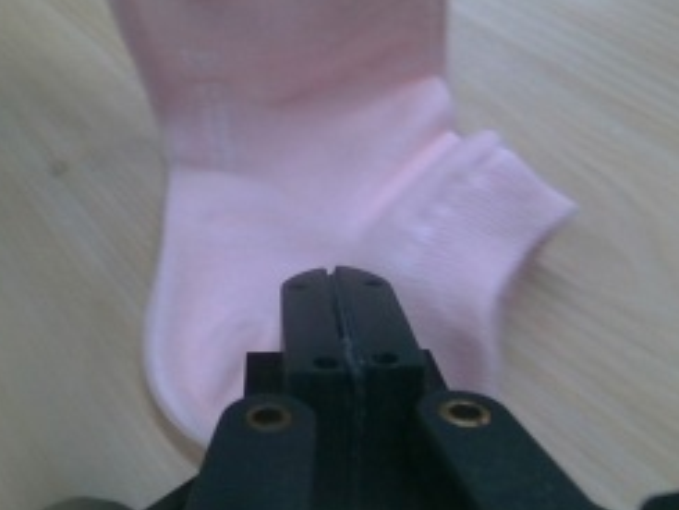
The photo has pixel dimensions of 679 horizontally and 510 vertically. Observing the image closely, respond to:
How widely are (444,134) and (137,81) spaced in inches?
4.11

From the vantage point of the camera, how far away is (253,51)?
15.7cm

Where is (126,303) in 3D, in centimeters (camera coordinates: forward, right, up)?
(14.4, -5.3, -1.2)

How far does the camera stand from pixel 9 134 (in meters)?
0.18

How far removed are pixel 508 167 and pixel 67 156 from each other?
12.4cm

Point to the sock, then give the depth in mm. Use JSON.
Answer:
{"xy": [275, 212], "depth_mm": 139}

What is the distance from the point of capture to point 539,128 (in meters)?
0.18

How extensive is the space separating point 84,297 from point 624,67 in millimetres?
175

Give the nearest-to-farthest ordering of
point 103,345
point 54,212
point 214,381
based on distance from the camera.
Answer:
1. point 214,381
2. point 103,345
3. point 54,212

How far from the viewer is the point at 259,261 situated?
12.8 cm

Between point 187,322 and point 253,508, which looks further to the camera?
point 187,322

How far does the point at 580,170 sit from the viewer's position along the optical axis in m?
0.17

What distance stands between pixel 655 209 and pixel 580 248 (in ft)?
0.08

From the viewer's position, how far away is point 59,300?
0.14 m

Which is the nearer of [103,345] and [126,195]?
[103,345]

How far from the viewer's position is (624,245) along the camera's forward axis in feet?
0.52

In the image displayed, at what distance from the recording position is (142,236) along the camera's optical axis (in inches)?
6.16

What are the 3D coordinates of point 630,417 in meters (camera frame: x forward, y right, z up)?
(0.131, 0.061, -0.034)
